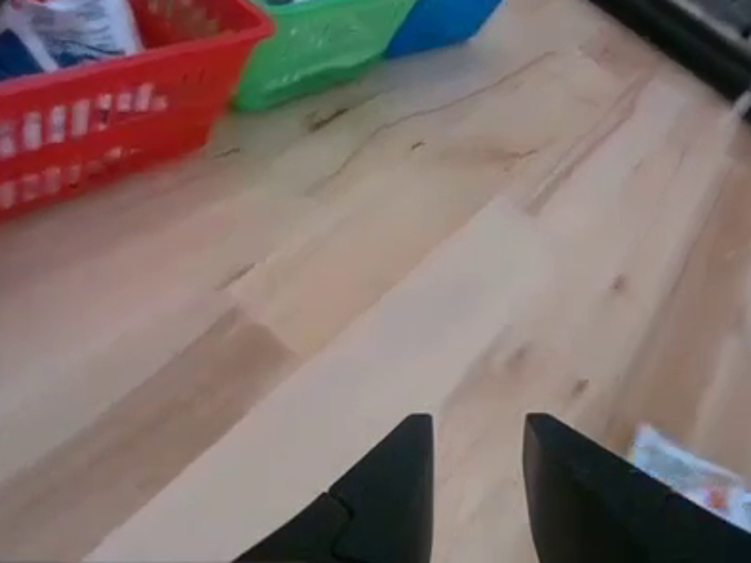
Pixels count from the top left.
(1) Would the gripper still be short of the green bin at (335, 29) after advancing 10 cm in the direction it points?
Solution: Yes
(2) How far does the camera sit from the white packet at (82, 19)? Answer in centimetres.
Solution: 21.2
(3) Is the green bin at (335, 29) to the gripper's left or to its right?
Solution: left
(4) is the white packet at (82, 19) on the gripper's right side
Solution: No
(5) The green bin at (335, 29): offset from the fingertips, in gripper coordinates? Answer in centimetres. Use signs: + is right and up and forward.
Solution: (-4.8, 8.9, 18.4)
